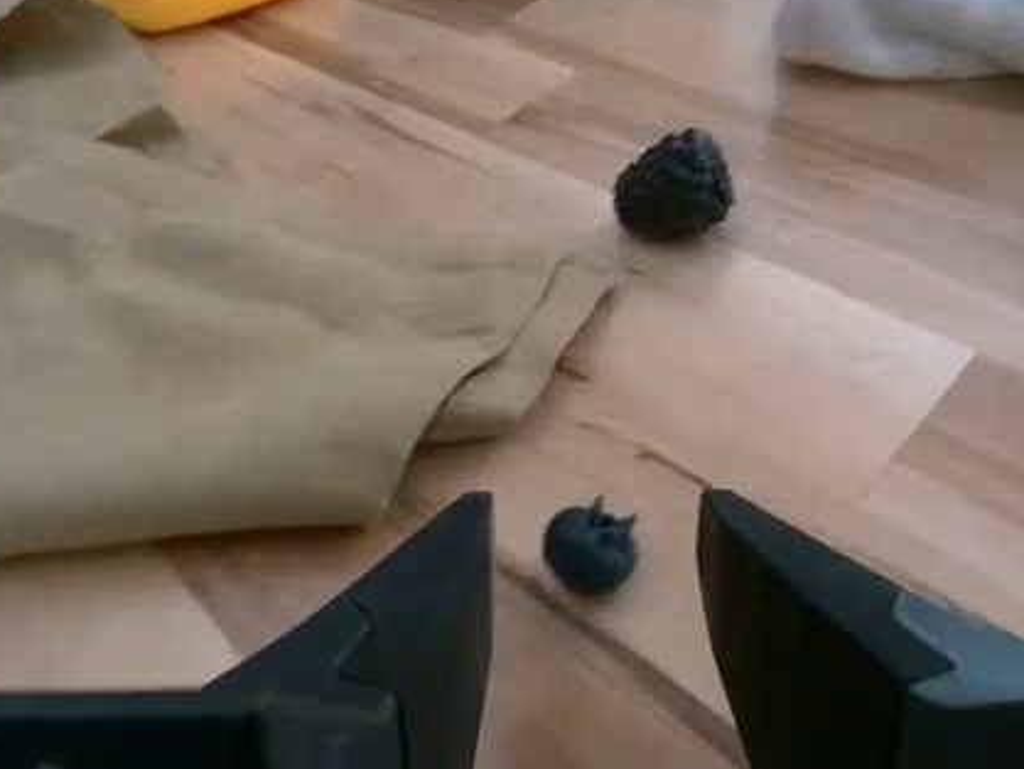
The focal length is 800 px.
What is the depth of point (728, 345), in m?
0.164
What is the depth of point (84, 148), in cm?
22.7
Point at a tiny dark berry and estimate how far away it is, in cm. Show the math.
Location: (588, 546)
Endpoints: (543, 546), (637, 546)
Size in the image = 637 - 543 = 94 px
True size ~ 1.5 cm
Distance from the camera = focal length * true size / size in the image = 800 * 1.5 / 94 = 12.8 cm
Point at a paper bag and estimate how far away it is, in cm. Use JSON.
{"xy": [99, 364], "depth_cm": 18.0}
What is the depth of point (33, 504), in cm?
14.7
